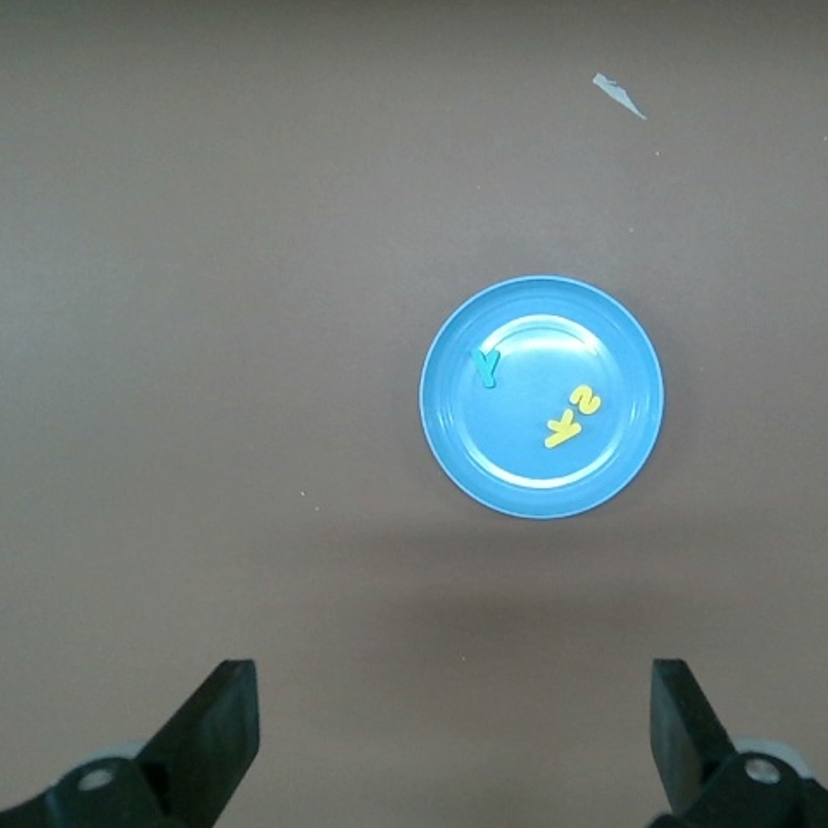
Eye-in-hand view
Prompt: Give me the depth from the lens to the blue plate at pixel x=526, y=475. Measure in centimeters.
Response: 56.3 centimeters

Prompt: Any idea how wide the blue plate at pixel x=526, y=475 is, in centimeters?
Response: 20.0 centimeters

